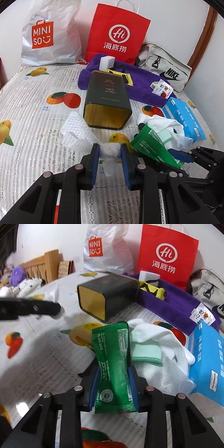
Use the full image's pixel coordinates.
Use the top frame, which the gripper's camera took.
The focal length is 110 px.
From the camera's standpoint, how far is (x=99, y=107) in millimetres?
165

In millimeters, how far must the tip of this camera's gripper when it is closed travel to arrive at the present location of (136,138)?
75

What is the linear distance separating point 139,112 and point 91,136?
0.618 ft

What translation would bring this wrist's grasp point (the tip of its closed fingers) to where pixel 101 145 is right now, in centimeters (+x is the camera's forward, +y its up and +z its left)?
(-1.2, 0.6, 0.9)

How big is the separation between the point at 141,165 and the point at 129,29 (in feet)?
1.505

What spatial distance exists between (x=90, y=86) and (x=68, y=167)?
14.3cm

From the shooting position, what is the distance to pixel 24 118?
0.161 metres

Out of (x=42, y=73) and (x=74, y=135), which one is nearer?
(x=74, y=135)

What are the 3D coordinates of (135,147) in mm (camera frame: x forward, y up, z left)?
(178, -64, -42)

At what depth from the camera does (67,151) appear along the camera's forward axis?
0.153 m

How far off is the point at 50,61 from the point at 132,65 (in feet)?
1.101

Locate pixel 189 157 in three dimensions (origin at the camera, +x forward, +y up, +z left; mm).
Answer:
(143, -80, -145)

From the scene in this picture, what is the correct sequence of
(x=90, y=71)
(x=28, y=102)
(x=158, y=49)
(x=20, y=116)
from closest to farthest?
1. (x=20, y=116)
2. (x=28, y=102)
3. (x=90, y=71)
4. (x=158, y=49)

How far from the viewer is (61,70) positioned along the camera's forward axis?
31.8cm

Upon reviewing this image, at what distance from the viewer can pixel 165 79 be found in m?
0.458

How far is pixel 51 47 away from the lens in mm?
259

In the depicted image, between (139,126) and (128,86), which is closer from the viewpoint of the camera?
(139,126)

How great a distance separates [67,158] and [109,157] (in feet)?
0.261

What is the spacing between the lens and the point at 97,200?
11.2 centimetres

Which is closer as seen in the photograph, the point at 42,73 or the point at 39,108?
the point at 39,108

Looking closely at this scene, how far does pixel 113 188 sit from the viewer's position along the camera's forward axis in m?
0.131

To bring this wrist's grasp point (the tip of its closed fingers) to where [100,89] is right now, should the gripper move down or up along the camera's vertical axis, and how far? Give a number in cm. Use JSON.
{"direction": "up", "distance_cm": 8.3}

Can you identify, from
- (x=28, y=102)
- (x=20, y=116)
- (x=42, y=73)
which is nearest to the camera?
(x=20, y=116)

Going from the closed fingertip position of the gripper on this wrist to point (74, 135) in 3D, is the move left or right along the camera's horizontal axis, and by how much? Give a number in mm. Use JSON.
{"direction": "left", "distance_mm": 40}

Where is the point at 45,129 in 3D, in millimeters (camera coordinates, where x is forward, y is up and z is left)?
(164, -31, 121)

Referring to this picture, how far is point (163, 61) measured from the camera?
426 millimetres

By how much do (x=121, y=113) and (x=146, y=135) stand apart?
6.2 cm
